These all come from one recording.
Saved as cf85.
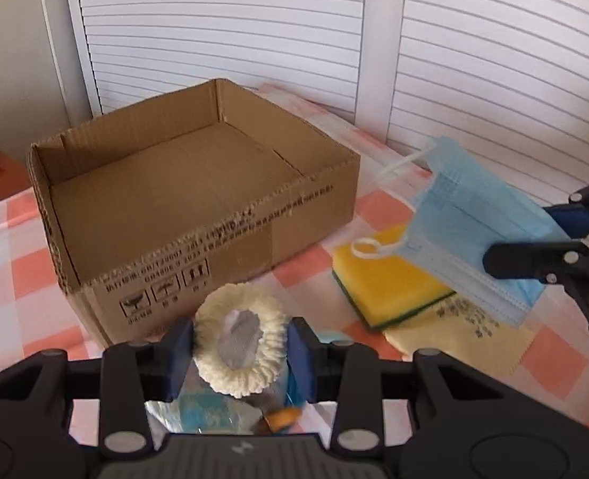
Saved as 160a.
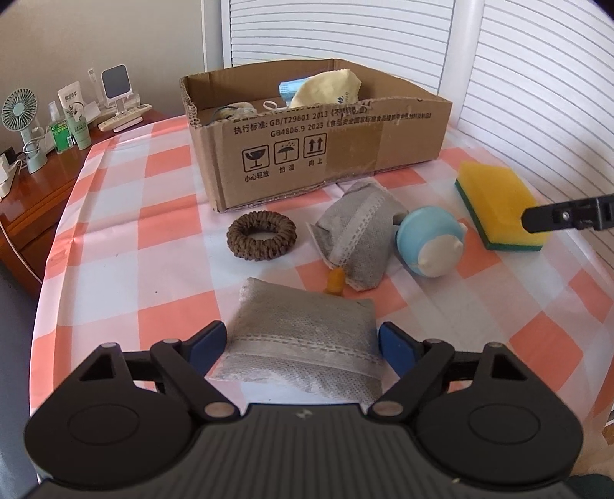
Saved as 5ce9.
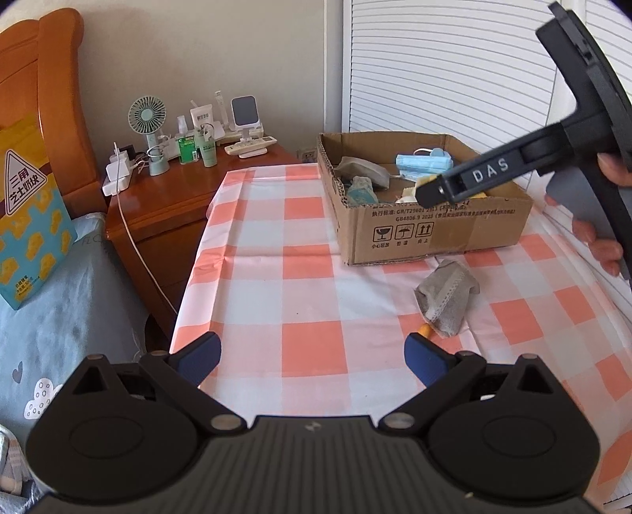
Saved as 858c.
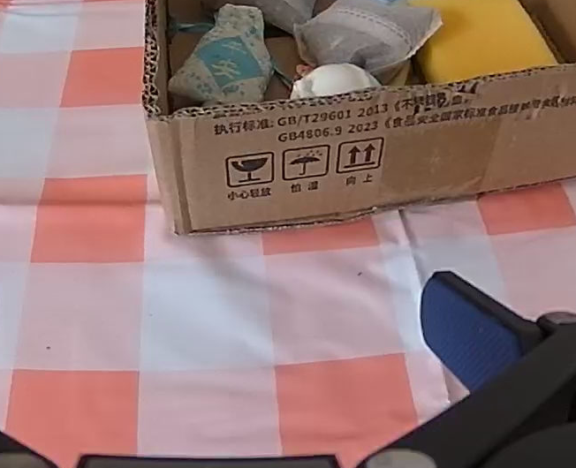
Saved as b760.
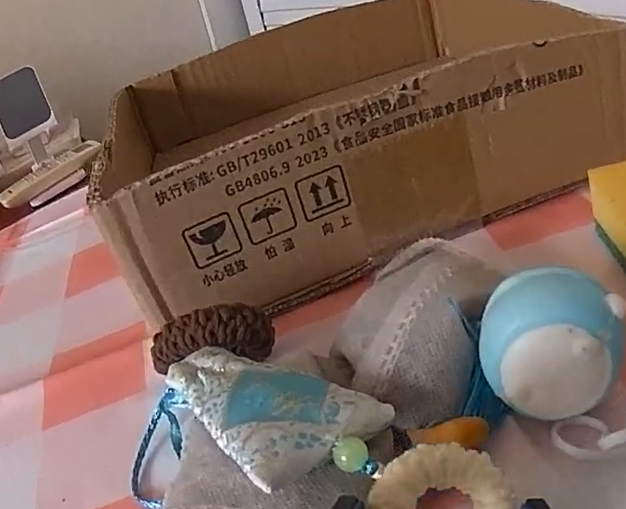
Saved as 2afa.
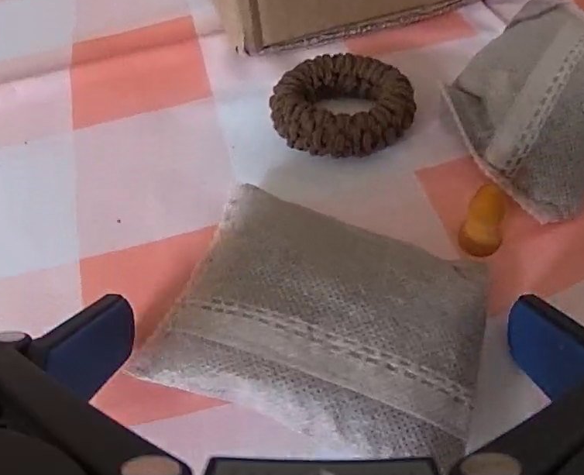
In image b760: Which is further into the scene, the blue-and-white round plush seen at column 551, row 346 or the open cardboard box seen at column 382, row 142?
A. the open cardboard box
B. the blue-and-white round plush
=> A
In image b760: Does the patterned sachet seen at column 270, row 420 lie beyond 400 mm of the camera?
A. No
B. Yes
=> A
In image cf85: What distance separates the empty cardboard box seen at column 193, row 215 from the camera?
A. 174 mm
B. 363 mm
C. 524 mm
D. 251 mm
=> B
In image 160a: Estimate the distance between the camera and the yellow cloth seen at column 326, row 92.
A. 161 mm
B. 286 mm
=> B
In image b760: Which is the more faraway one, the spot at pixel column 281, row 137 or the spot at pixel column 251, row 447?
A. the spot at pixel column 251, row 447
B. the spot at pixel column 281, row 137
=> B
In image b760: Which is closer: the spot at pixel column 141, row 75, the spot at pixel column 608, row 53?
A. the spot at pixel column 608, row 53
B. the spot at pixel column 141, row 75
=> A
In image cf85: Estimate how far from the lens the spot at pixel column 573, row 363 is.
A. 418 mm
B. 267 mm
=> B
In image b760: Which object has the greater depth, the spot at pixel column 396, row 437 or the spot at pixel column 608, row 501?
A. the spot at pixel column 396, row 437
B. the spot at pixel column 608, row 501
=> A
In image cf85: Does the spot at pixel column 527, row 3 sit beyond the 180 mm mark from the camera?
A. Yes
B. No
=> A
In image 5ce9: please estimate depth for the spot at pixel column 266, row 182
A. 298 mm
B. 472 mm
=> B
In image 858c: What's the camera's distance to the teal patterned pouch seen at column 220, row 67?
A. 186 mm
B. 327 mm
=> B
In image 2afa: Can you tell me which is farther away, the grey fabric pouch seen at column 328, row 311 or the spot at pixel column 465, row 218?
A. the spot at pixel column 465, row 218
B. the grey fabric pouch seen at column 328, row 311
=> A
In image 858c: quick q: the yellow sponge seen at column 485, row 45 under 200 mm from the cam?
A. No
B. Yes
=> A
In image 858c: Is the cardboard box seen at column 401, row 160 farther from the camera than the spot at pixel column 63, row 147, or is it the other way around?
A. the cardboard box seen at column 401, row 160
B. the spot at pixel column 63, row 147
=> B
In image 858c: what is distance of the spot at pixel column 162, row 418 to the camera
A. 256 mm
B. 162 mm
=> A
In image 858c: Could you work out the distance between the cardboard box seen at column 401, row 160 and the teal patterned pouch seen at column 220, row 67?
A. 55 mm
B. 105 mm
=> B
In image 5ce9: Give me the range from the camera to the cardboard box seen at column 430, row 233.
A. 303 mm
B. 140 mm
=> A
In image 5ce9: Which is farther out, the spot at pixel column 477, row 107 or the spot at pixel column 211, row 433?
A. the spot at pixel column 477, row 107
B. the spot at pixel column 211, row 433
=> A
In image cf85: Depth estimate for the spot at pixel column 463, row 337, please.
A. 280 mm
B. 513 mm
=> A
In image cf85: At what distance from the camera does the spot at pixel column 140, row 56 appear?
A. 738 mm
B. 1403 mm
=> A
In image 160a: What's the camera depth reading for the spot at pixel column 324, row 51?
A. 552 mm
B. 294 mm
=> A
